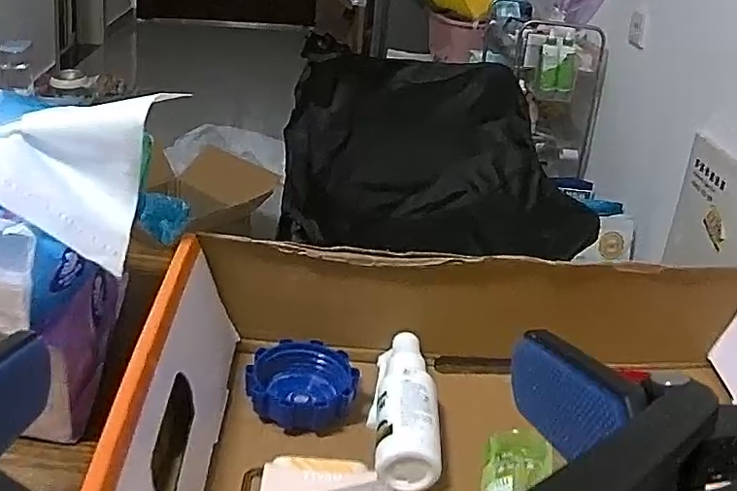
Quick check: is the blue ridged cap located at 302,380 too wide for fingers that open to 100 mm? No
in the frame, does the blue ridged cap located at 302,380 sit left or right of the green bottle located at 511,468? left
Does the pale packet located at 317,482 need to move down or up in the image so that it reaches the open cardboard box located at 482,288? up
